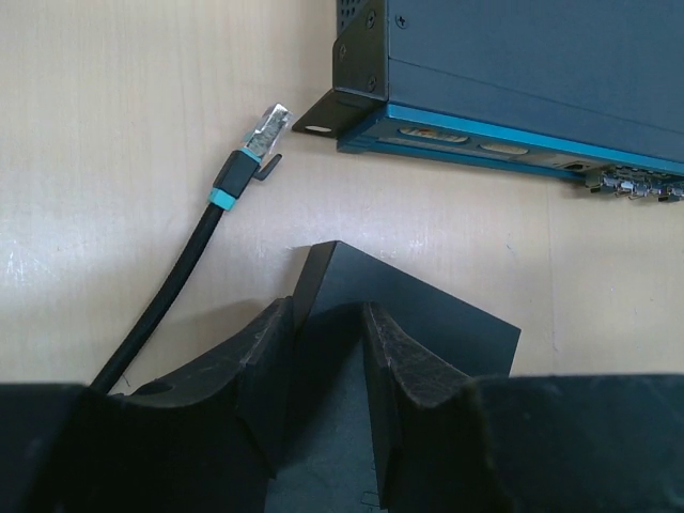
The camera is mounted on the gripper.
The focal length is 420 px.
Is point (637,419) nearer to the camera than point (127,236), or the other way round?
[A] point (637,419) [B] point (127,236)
A
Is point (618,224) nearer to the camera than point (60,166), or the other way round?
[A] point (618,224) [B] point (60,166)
B
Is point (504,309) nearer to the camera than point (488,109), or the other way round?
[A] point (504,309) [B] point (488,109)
B
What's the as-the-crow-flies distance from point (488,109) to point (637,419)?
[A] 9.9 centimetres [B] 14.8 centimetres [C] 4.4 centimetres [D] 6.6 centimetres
B
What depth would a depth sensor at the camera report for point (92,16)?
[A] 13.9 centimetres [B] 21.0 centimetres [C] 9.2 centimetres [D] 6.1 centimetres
A
